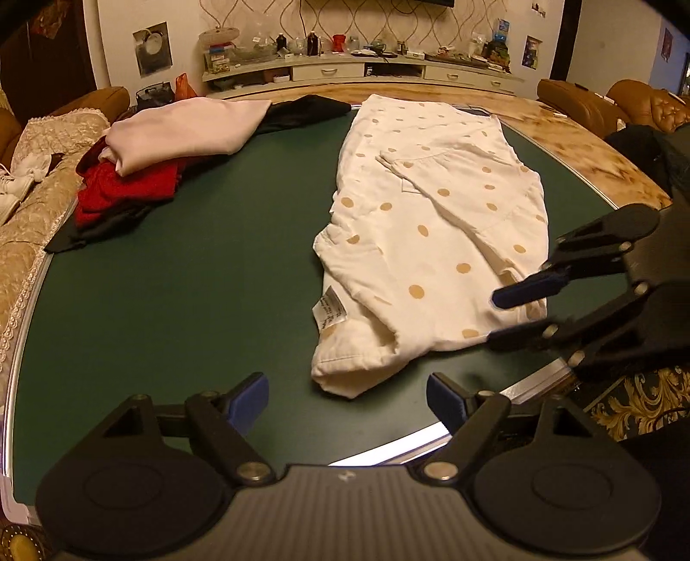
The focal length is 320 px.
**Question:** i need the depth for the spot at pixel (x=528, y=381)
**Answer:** Depth: 20.8 centimetres.

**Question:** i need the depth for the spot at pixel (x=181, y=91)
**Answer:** Depth: 152.9 centimetres.

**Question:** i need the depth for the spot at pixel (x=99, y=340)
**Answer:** Depth: 22.1 centimetres.

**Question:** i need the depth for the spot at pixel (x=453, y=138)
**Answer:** Depth: 47.4 centimetres.

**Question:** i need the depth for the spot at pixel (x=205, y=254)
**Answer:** Depth: 28.6 centimetres.

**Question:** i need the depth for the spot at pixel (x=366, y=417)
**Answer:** Depth: 19.5 centimetres.

